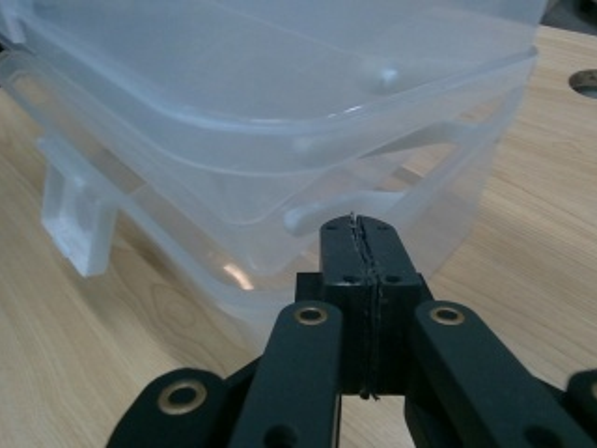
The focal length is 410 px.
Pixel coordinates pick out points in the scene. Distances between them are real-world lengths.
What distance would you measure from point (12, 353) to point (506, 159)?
363 mm

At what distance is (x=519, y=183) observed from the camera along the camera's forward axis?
28.5 centimetres

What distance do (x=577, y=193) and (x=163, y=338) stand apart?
29.1cm

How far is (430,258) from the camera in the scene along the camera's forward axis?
0.804ft

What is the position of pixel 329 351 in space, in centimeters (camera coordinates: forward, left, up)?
(6.3, -0.5, -2.0)

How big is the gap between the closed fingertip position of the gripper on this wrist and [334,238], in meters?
0.007

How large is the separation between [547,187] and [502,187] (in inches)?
1.20

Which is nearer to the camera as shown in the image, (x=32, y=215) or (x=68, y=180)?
(x=68, y=180)

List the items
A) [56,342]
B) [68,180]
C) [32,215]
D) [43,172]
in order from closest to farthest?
[68,180], [56,342], [32,215], [43,172]

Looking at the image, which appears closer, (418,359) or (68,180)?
(418,359)

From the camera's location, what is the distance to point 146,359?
0.24 meters

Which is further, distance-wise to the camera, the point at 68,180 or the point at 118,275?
the point at 118,275

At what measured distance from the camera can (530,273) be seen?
0.24m

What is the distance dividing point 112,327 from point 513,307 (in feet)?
0.79

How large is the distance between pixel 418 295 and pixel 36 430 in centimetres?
23.7

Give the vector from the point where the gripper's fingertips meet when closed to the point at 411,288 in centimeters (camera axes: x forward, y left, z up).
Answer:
(-3.1, -0.8, -0.7)

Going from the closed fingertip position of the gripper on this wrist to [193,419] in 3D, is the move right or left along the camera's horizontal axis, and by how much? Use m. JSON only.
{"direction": "left", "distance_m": 0.029}

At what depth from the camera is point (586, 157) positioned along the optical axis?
0.955 feet

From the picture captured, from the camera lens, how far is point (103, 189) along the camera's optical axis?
0.20 m

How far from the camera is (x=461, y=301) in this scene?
0.23 metres

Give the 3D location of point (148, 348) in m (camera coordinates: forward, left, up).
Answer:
(0.245, 0.089, -0.074)

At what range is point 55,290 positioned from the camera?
0.937 ft

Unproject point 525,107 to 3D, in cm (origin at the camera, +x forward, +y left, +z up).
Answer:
(34.2, -19.8, 10.2)

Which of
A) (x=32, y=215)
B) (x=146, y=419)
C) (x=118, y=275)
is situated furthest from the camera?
(x=32, y=215)

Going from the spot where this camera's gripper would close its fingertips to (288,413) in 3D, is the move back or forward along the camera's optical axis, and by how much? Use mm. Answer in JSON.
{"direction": "back", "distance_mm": 60}

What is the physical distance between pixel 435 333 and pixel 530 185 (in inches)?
10.34

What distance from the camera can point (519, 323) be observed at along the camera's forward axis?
21.9 centimetres
